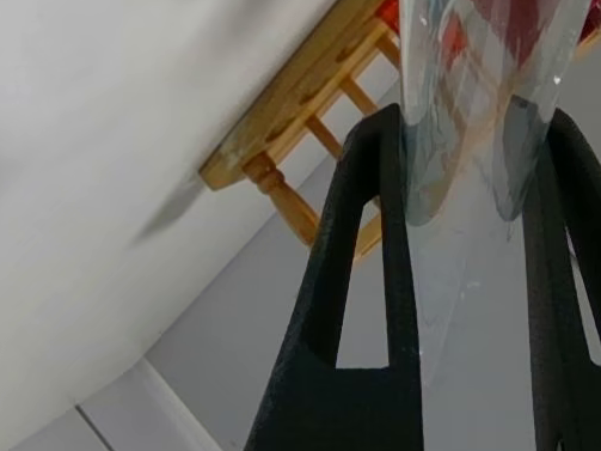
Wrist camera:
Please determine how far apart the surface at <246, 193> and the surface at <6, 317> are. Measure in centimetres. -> 18.5 cm
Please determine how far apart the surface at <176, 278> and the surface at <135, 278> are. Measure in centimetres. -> 9.5 cm
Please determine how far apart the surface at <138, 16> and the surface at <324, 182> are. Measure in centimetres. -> 39.9 cm
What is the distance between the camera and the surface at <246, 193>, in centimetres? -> 51.8 cm
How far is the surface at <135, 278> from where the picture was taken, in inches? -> 19.6 in
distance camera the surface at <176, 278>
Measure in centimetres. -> 59.2 cm
